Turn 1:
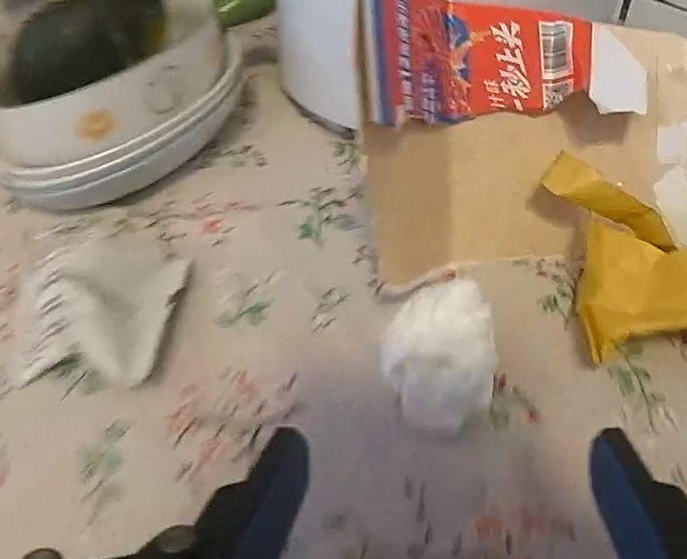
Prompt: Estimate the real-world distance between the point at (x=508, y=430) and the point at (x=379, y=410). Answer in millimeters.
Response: 48 mm

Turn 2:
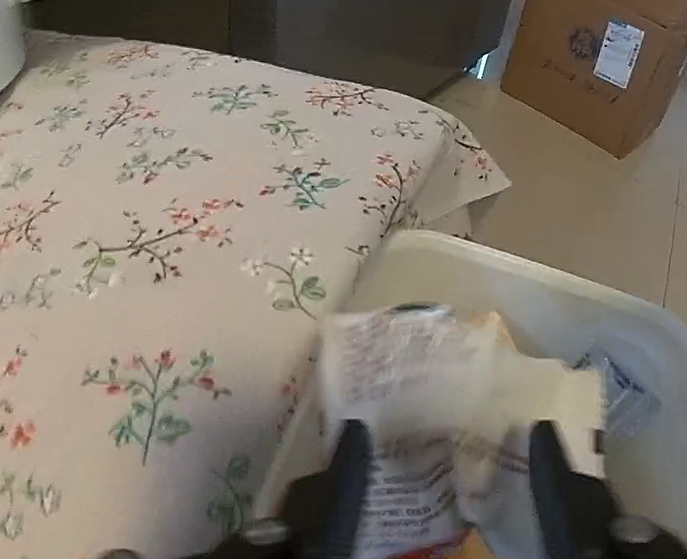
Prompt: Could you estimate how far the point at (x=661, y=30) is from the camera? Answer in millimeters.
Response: 715 mm

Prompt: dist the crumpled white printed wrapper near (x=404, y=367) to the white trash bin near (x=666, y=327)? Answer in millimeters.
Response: 236 mm

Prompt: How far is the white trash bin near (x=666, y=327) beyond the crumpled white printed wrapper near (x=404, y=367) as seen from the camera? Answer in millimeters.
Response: 145 mm

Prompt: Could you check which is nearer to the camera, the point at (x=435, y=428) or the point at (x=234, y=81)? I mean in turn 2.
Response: The point at (x=435, y=428)

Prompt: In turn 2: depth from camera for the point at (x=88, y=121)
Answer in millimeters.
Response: 297 mm

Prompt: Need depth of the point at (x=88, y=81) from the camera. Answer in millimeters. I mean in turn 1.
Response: 223 mm

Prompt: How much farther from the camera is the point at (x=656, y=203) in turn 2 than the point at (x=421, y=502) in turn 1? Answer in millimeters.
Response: 671 mm

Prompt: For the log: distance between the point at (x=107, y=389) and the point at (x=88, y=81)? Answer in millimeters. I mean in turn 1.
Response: 151 mm

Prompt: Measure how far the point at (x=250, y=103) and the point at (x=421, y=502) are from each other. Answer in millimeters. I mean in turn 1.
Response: 275 mm

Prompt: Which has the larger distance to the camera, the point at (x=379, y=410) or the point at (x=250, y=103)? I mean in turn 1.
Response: The point at (x=250, y=103)

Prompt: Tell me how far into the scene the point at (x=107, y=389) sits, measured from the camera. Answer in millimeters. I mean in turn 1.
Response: 189 mm

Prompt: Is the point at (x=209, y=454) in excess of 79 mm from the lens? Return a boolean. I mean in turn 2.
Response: True

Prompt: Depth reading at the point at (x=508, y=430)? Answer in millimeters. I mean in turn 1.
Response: 171 mm

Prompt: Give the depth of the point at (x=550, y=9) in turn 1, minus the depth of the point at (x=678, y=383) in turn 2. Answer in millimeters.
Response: -47 mm

